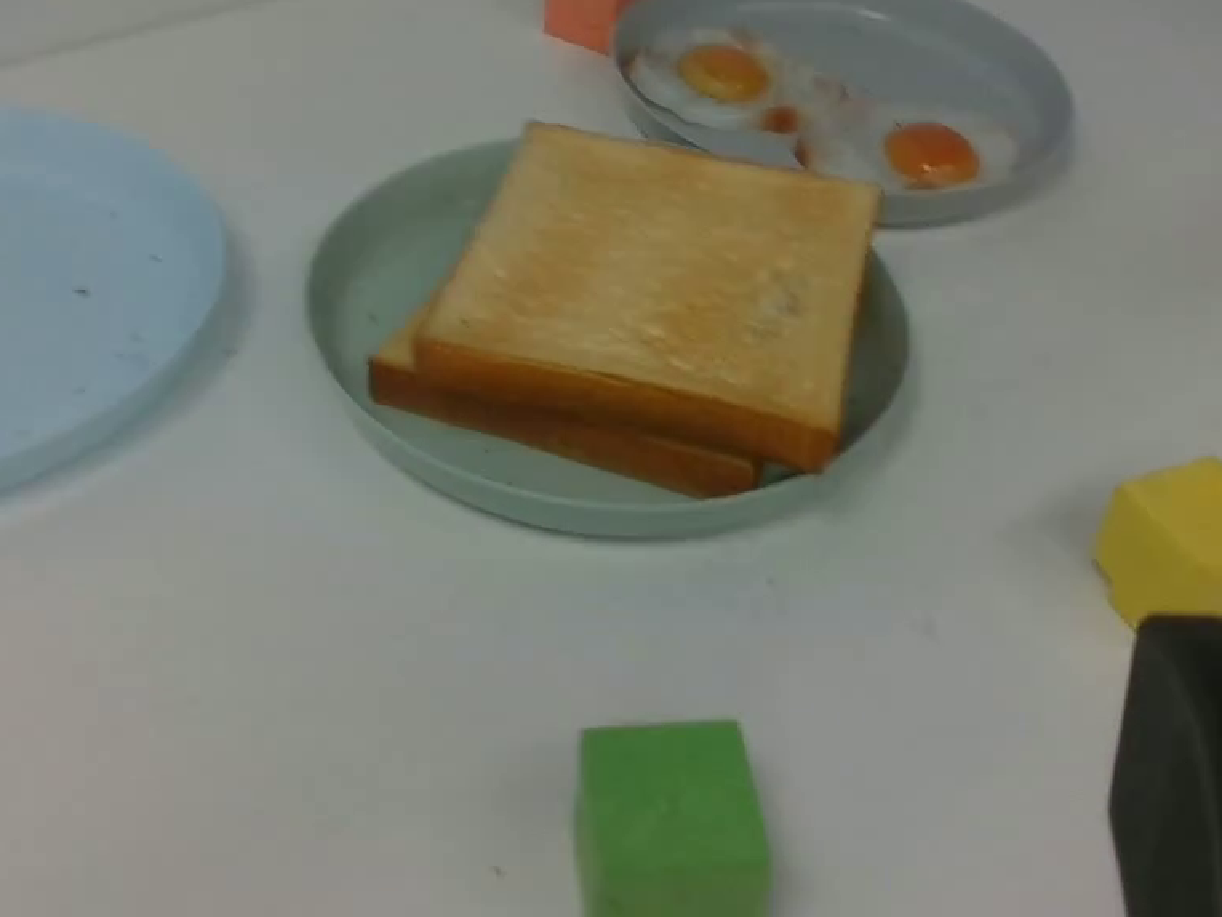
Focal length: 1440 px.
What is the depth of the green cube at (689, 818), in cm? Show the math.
Actual size ≈ 3.7 cm
Edges: (575, 818), (763, 818)
Size in pixels = 763 - 575 = 188 px
Depth = focal length · actual size / size in pixels = 1440 · 3.7 / 188 = 28.3 cm
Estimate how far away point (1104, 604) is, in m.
0.39
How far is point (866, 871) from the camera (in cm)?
31.8
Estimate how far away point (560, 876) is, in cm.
31.0
